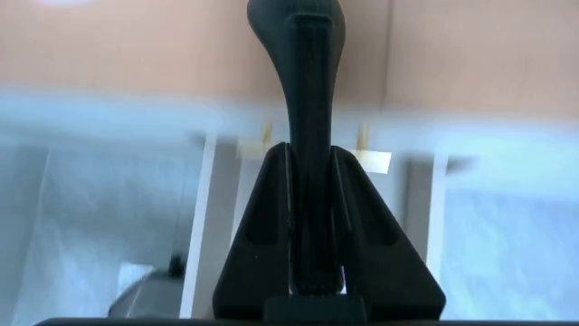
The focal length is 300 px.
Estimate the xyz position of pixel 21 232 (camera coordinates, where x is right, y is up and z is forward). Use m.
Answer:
(-0.933, -0.245, 1.023)

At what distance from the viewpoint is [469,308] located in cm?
81.1

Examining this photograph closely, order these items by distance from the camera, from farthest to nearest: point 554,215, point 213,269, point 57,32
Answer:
point 554,215 → point 213,269 → point 57,32

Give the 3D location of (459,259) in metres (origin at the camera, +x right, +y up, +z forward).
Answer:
(0.467, -0.266, 0.803)

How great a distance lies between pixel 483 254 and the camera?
79.3cm

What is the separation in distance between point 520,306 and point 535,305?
0.110 feet

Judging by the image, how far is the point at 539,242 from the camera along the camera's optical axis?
767 millimetres

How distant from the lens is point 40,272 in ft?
3.553

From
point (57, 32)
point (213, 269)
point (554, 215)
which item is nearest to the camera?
point (57, 32)

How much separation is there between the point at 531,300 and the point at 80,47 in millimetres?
1075

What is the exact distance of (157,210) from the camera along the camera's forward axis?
38.49 inches

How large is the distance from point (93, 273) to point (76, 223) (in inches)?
7.48

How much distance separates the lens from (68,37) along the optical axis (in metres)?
0.194

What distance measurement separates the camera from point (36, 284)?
1.089 m

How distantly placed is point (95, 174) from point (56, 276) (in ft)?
1.366

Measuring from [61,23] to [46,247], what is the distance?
1215mm

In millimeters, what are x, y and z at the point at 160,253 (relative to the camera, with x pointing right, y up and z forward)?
(-424, -301, 976)

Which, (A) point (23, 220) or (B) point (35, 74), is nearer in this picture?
(B) point (35, 74)

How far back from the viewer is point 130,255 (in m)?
1.002

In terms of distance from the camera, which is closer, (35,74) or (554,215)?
(35,74)

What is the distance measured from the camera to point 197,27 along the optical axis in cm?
18.0

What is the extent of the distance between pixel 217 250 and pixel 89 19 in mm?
428

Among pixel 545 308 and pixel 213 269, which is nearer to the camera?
pixel 213 269
